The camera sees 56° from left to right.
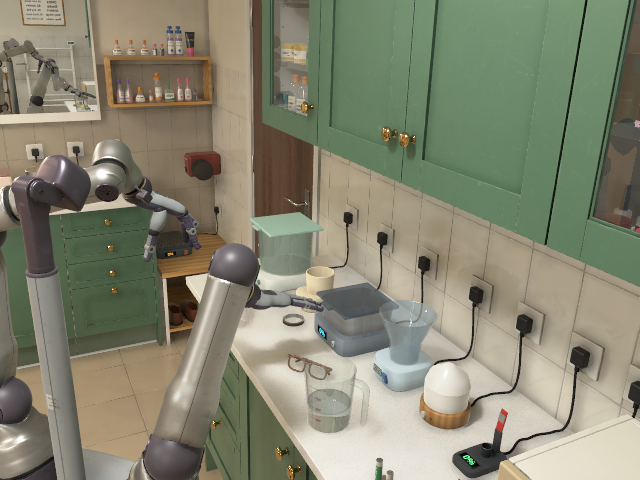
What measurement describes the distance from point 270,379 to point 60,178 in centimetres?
79.6

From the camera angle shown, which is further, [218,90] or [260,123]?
[218,90]

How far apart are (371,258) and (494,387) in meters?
0.724

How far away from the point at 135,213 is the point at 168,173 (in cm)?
63.5

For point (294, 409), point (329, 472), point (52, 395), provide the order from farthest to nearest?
point (294, 409), point (329, 472), point (52, 395)

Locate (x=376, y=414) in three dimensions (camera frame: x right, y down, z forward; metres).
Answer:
(0.136, 0.421, 1.452)

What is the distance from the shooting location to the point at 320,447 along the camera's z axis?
1.335 metres

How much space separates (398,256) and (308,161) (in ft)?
2.399

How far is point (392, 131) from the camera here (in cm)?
137.3

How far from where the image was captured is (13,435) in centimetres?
125.0

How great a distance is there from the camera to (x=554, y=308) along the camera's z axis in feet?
4.654

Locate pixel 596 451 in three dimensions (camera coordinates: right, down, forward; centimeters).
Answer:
(48.1, 36.8, 104.6)

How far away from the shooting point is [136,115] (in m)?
3.497

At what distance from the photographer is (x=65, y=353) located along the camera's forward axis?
43.40 inches

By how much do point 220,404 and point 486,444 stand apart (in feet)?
3.681

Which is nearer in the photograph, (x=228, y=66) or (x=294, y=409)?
(x=294, y=409)

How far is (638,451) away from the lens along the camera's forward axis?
104.9 centimetres

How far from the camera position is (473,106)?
1.146 m

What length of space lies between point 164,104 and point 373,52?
224.9 cm

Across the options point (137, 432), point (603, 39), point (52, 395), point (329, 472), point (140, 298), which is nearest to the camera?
point (603, 39)

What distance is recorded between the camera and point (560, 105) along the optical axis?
95.3 centimetres

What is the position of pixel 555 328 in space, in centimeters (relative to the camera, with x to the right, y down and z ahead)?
(55.7, 20.9, 142.4)

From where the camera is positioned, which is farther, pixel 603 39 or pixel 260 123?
pixel 260 123
